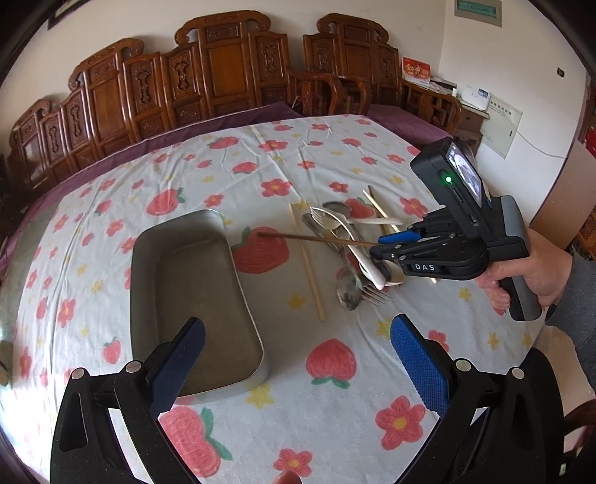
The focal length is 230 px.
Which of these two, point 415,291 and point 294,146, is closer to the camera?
point 415,291

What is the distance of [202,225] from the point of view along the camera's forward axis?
28.0 centimetres

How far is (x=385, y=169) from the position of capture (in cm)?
43.7

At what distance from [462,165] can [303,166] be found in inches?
13.16

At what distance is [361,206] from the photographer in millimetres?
356

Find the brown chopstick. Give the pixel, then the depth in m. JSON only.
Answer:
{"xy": [317, 239], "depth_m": 0.307}

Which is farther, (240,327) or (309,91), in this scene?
(309,91)

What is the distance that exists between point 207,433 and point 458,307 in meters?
0.323

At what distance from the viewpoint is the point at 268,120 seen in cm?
91.0

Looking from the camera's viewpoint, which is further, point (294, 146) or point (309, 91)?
point (309, 91)

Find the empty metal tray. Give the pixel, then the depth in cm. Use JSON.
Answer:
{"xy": [186, 283], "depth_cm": 26.1}

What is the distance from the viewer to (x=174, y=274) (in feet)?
0.878

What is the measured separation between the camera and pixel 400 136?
842mm

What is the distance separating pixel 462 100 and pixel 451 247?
1.792 m

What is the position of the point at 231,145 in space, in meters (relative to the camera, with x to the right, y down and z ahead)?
(-0.163, -0.268, 0.507)

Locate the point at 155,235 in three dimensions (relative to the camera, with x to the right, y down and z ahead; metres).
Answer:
(-0.184, -0.023, 0.257)

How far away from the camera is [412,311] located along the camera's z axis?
0.240 metres

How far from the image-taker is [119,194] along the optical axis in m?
0.399

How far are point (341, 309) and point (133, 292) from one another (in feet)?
0.749
